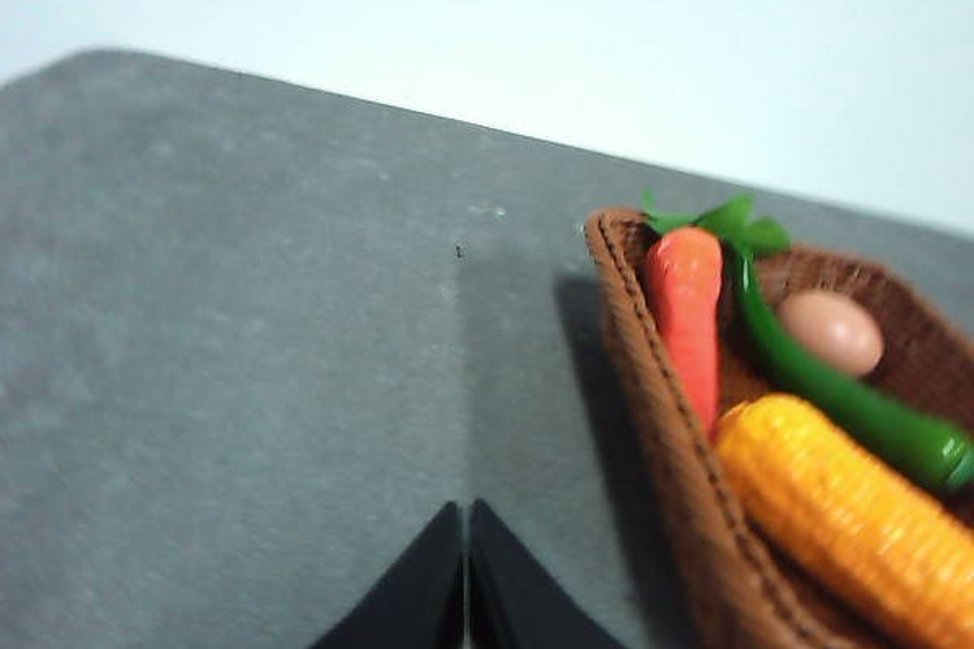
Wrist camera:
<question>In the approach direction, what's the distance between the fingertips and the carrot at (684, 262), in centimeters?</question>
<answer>27.7 cm.</answer>
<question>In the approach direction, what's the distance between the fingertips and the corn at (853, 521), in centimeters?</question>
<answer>12.1 cm.</answer>
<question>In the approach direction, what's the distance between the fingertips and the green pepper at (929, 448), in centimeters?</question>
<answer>18.9 cm.</answer>
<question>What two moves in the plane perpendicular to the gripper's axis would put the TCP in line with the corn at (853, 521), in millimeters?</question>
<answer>Right: 137 mm, down: 82 mm.</answer>
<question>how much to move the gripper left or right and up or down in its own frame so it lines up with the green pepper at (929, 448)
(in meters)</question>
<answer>Right: 0.206 m, down: 0.089 m.</answer>
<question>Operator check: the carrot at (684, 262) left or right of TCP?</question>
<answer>Right.</answer>
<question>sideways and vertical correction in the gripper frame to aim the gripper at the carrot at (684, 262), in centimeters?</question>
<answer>Right: 11.4 cm, down: 2.6 cm.</answer>
